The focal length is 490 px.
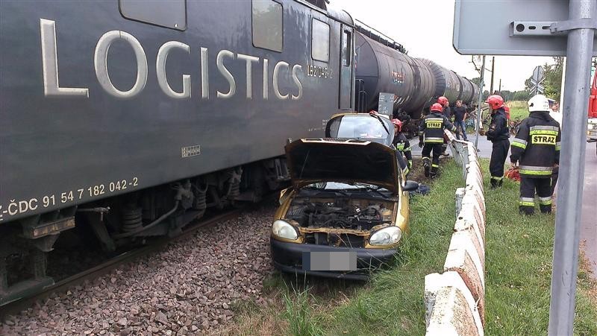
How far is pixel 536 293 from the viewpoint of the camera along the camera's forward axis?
156 inches

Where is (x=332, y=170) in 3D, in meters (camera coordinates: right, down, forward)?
(0.40, 0.04, 5.83)

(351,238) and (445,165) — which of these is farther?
(445,165)

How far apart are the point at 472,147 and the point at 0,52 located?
756 centimetres

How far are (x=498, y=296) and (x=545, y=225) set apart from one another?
263 centimetres

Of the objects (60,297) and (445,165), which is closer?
(60,297)

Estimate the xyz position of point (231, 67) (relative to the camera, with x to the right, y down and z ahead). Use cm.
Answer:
(-78, -117, 575)

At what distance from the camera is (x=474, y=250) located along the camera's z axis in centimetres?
343

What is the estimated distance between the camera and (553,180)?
7.49 metres

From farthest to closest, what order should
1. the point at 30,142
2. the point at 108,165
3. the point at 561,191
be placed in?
the point at 108,165
the point at 30,142
the point at 561,191

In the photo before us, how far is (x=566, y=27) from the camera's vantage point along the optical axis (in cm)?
172

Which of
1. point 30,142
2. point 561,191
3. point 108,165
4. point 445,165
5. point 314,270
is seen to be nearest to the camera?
point 561,191

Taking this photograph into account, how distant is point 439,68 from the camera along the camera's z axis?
2322cm

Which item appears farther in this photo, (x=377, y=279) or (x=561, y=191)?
(x=377, y=279)

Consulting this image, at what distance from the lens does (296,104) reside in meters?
7.55

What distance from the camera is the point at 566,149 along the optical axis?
1.70 metres

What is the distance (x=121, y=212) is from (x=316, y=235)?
204cm

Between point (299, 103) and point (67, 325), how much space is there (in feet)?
15.5

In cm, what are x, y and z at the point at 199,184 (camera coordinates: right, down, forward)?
(-125, 21, 625)

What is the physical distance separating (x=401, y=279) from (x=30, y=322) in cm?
315

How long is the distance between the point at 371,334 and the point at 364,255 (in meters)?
1.18

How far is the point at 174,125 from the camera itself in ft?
15.9

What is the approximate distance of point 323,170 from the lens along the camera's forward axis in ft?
19.2
